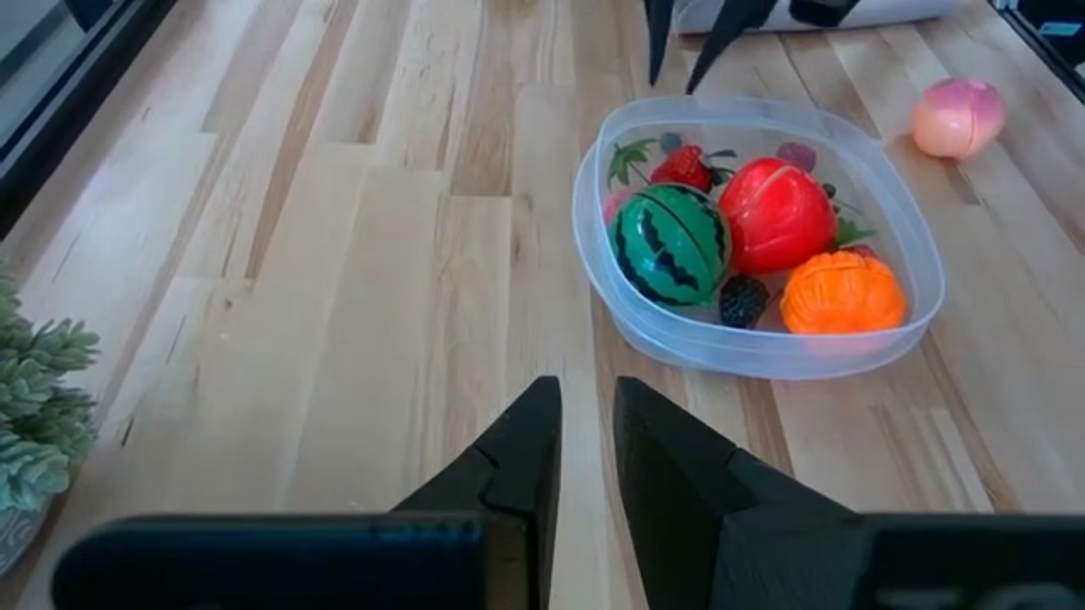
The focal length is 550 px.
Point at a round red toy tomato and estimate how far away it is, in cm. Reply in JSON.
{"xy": [773, 202], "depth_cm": 25.6}
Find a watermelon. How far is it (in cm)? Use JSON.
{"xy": [668, 229], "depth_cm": 24.0}
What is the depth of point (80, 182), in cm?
32.0
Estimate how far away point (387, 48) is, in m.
0.417
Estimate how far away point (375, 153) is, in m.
0.349
